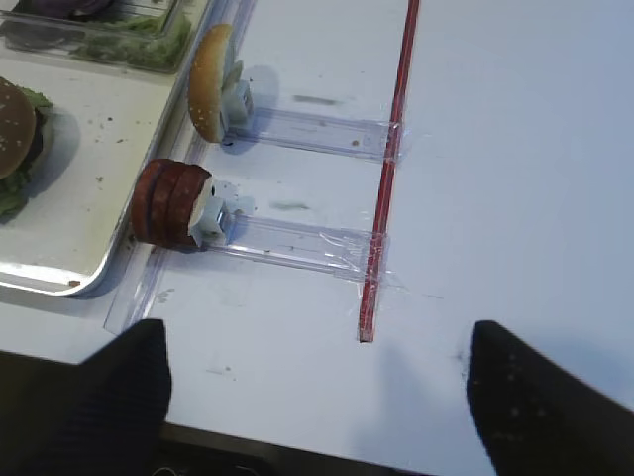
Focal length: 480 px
From the camera's viewpoint, the closer of pixel (380, 30) and pixel (599, 174) is pixel (599, 174).
As far as I can tell, pixel (169, 339) is 0.351 m from the camera.
Comparing how far pixel (540, 301) and pixel (86, 424) are from the camera, the farther is pixel (540, 301).
Of pixel (292, 44) and pixel (337, 344), the one sitting further away is pixel (292, 44).
